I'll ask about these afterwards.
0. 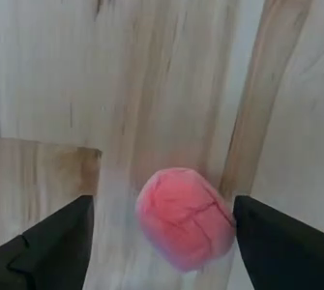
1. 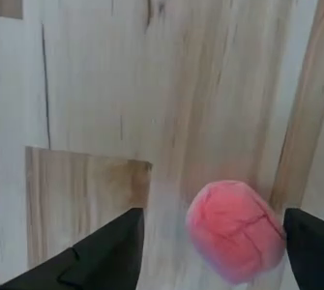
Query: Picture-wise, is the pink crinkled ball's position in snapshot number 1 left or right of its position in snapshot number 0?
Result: Right.
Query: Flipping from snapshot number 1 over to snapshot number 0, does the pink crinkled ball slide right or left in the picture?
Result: Left.
